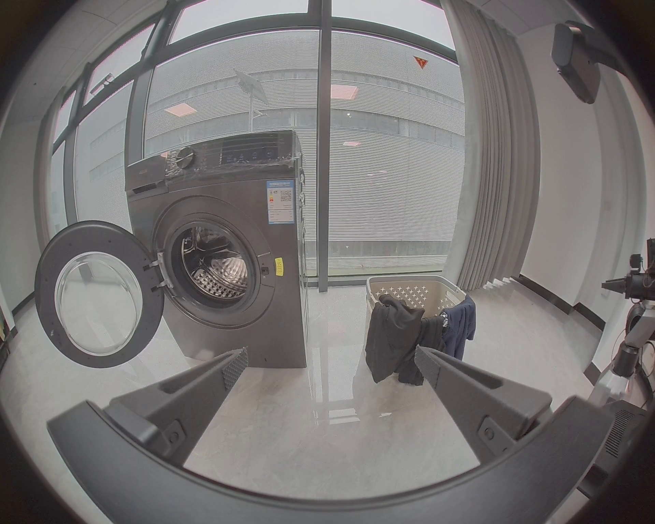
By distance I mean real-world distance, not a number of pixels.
<question>Say how far the point at (186,293) is from the point at (374,146). Round it. Don't use digits.</question>
<answer>one hundred thirty-two centimetres</answer>
<question>Say how far the point at (483,288) is from the point at (403,403). Round it. Don't use digits.</question>
<answer>one hundred thirty-eight centimetres</answer>
<question>Say how far the point at (403,326) is from the point at (379,195). Round it. Don't use digits.</question>
<answer>ninety-nine centimetres</answer>
<question>How far is the point at (379,195) from me, looking through this camera? Round it. Don't use digits.</question>
<answer>one hundred nineteen centimetres</answer>
